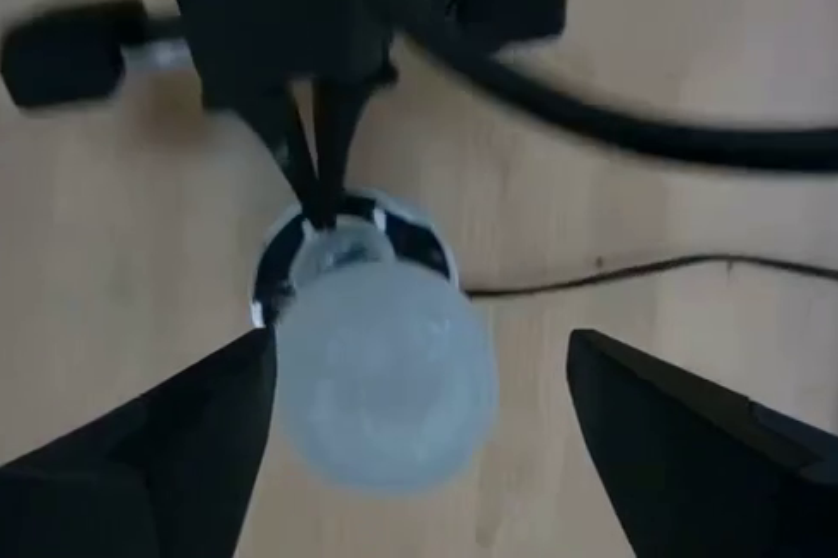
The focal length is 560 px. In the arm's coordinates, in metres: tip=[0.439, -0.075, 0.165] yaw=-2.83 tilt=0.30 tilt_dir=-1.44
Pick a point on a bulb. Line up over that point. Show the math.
Bulb: at (387, 363)
Spot straight below the gripper: (407, 325)
Offset right in the image ≈ -0.005 m
Offset up in the image ≈ -0.008 m
Image right, in the arm's axes = (cos(yaw), sin(yaw)) = (cos(-2.83), sin(-2.83)) = (-0.952, -0.307)
Image up, in the arm's axes = (-sin(yaw), cos(yaw)) = (0.307, -0.952)
Move = offset right · image right + offset up · image up = -0.005 · (-0.952, -0.307) + (-0.008) · (0.307, -0.952) = (0.002, 0.009) m
Target = tip + move = (0.439, -0.075) + (0.002, 0.009) = (0.441, -0.066) m
Length of the move = √(0.002² + 0.009²) = 0.009 m
Lined up before moving (within 0.02 m)? 0.009 < 0.02, so yes
